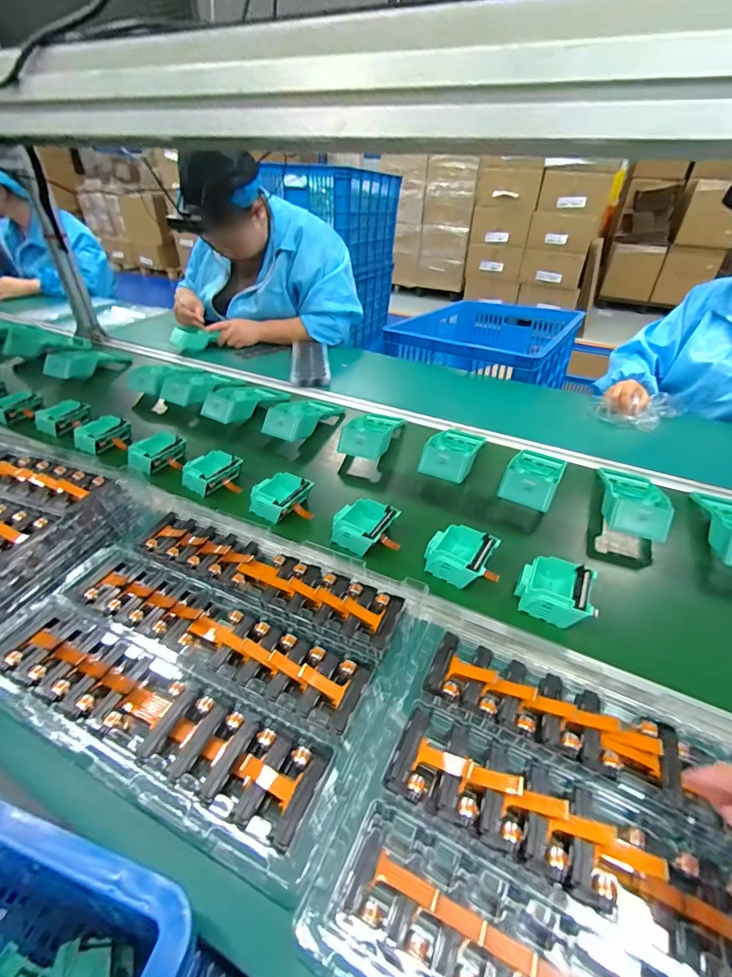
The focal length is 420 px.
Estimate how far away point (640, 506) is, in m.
0.636
